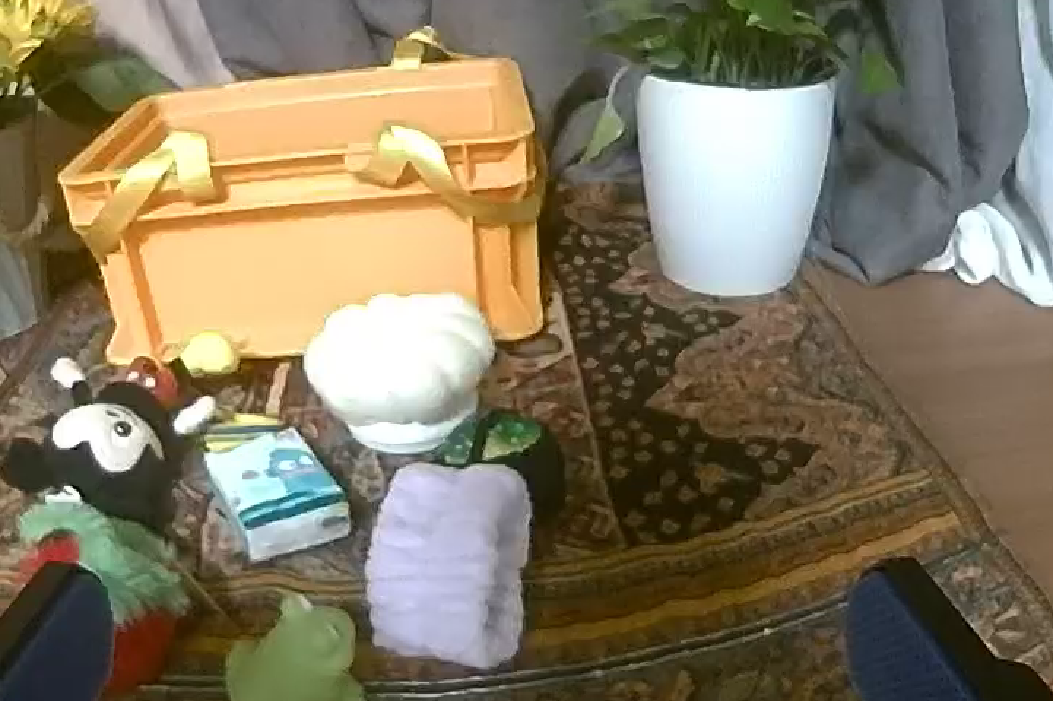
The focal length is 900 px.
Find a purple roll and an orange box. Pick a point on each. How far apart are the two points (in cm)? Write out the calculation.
Purple roll: at (452, 564), depth ~ 34.5 cm
Orange box: at (320, 235), depth ~ 54.5 cm
Difference across the image ~ 16.8 cm
Depth difference = 54.5 - 34.5 = 20.0 cm
Total distance = sqrt(difference across the image**2 + depth difference**2) = sqrt(16.8**2 + 20.0**2) = 26.1 cm
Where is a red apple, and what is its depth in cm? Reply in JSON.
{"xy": [138, 644], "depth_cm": 34.0}
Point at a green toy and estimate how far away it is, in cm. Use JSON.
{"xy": [298, 673], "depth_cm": 32.7}
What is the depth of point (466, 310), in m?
0.50
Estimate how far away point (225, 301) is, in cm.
56.8
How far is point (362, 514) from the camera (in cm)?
45.1
